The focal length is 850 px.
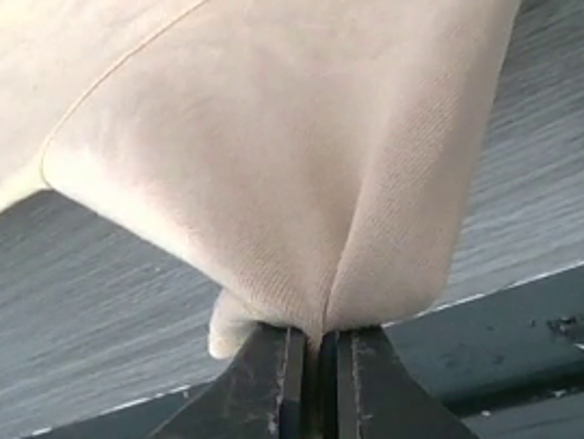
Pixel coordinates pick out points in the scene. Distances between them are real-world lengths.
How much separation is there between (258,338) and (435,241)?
1.45 inches

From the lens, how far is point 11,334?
474mm

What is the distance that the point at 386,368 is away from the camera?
10.9cm

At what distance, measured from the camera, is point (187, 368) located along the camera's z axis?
40.6cm

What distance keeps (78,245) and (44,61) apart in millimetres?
90

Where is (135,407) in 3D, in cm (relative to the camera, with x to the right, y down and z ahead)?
(-7.9, 9.5, 43.1)

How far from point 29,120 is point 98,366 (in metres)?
0.13

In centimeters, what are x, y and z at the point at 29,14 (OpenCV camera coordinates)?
(-12.3, -9.6, 40.6)

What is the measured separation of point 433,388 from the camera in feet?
1.15

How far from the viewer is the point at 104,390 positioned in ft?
1.45

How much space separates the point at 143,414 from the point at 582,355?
0.22m

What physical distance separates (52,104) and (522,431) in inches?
9.83

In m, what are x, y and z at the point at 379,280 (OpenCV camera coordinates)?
(0.014, 0.010, 0.134)

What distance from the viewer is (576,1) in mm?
269

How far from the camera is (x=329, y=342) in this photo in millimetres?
124

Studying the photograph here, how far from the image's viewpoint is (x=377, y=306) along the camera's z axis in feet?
0.44

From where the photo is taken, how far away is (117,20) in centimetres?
36.9
